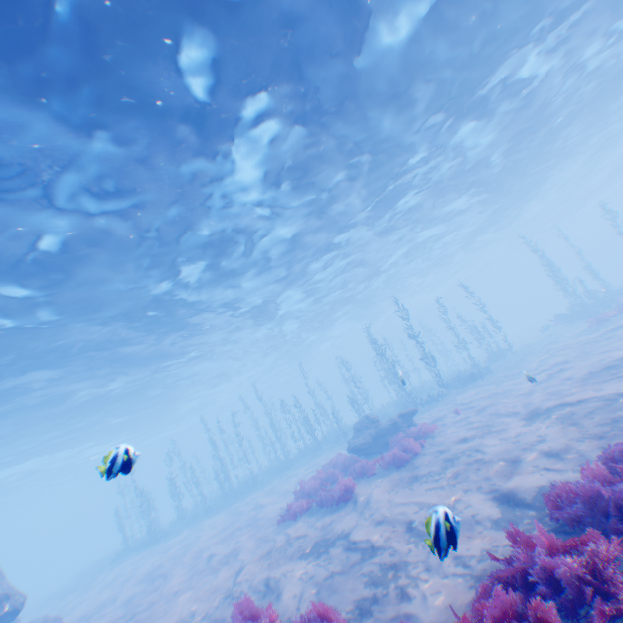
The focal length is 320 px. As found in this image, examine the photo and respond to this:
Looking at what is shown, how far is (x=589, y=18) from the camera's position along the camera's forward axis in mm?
14307

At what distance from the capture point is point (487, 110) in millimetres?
16920

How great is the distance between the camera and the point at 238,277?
20.5 metres

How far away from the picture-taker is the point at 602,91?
69.0 ft

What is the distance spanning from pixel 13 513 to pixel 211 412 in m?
42.6

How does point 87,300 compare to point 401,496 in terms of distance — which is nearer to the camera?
point 401,496

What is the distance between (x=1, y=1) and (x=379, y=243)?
23.4 m

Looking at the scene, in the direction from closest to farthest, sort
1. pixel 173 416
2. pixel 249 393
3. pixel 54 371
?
pixel 54 371 → pixel 173 416 → pixel 249 393

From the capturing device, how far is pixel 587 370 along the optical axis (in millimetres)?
11752

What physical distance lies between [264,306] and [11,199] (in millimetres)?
18402

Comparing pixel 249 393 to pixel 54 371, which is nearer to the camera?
pixel 54 371

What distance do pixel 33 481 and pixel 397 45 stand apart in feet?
212

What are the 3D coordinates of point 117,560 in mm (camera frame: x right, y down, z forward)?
(-15753, 20252, 25783)

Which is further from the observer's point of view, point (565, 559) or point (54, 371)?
point (54, 371)

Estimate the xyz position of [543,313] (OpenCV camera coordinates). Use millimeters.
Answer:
(43973, 362, 60669)

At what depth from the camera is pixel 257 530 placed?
1332 centimetres

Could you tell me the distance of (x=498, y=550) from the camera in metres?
4.99

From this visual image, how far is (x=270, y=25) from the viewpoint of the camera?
28.6 feet

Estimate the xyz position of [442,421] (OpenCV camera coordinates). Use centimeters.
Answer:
(636, 535, 1547)

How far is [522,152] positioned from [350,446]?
24.2 m

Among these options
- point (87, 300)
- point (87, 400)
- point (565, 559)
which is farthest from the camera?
point (87, 400)

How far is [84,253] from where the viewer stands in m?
12.8

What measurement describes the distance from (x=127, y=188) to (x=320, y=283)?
18.8 metres
